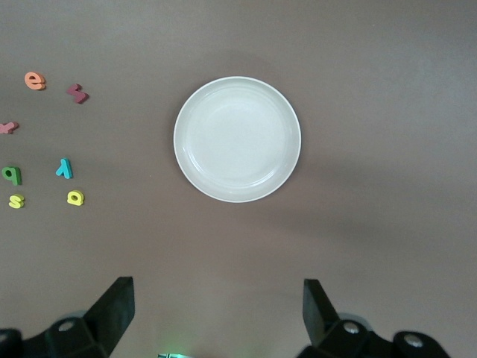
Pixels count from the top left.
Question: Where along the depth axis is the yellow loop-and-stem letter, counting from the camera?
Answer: 51.3cm

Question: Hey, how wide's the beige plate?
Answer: 20.0cm

